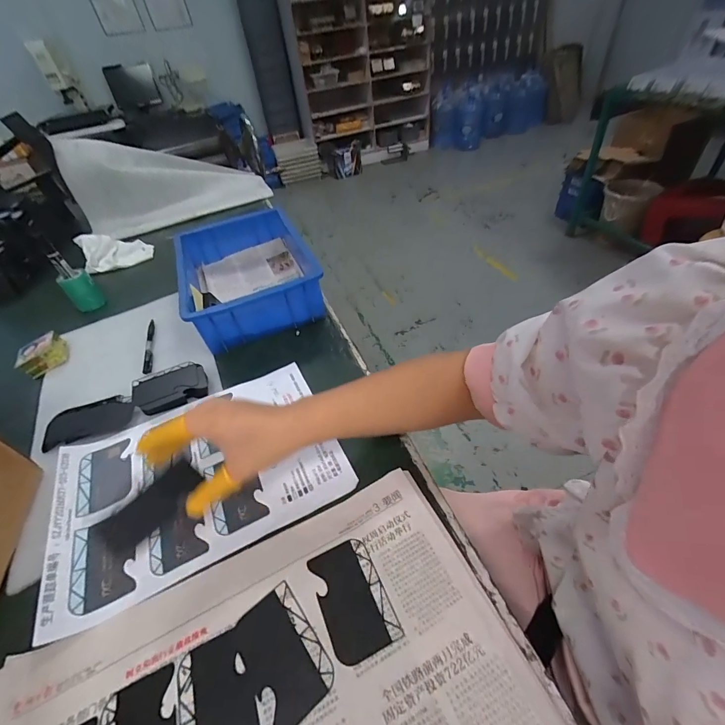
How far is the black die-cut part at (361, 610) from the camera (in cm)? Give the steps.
Opposite edges: (327, 550), (374, 655)
Real size ≈ 9.6 cm
Size in the image = √((374 - 327)² + (655 - 550)²) = 115 px
Focal length ≈ 360 px
Distance = focal length × real size / size in the image = 360 × 9.6 / 115 = 30.1 cm
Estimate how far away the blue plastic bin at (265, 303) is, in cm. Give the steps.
Opposite edges: (179, 312), (319, 265)
Real size ≈ 26.2 cm
Size in the image = √((319 - 179)² + (312 - 265)²) = 148 px
Distance = focal length × real size / size in the image = 360 × 26.2 / 148 = 63.7 cm
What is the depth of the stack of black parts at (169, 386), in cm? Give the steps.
Opposite edges: (132, 403), (207, 377)
Real size ≈ 10.7 cm
Size in the image = √((207 - 132)² + (403 - 377)²) = 79 px
Distance = focal length × real size / size in the image = 360 × 10.7 / 79 = 48.8 cm
